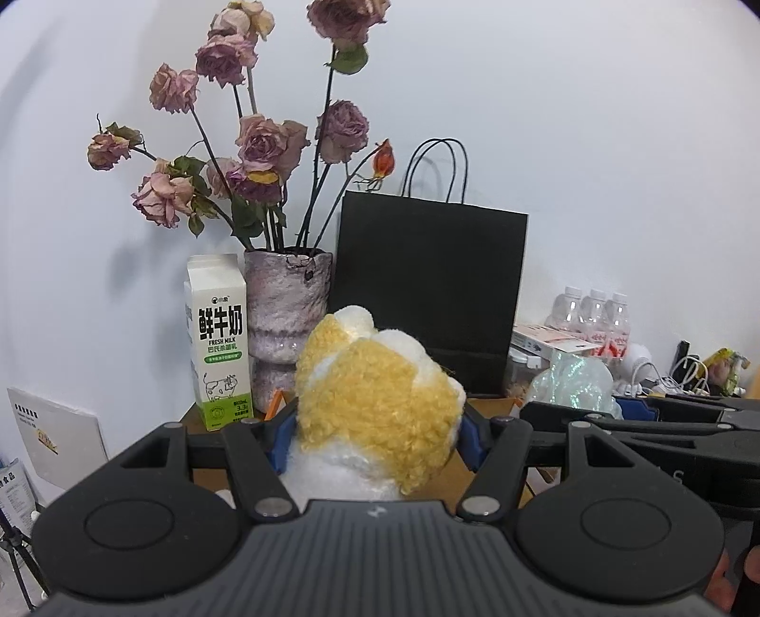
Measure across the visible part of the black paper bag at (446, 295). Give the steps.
Real size ≈ 25.1 cm
Edges: (334, 278), (516, 306)
Size in pixels = √((516 − 334)² + (306 − 278)²) = 184 px
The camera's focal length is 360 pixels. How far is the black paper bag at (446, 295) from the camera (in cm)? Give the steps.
Depth = focal length × real size / size in pixels = 360 × 25.1 / 184 = 49.1 cm
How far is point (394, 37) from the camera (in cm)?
47.1
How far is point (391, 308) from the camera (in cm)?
47.5
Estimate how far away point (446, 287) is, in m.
0.47
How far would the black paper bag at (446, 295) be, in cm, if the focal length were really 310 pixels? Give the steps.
Depth = focal length × real size / size in pixels = 310 × 25.1 / 184 = 42.3 cm
